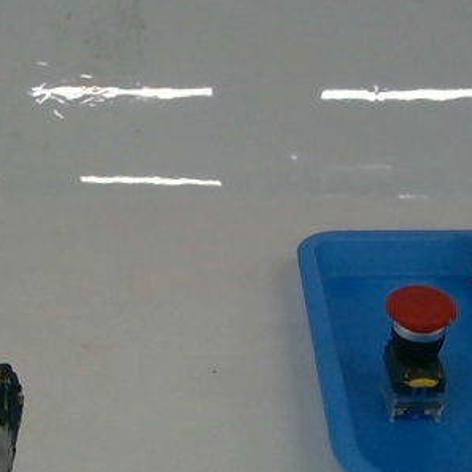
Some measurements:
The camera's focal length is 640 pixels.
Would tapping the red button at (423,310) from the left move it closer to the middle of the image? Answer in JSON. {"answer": "no"}
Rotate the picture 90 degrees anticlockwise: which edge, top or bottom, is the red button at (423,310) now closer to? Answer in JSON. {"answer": "top"}
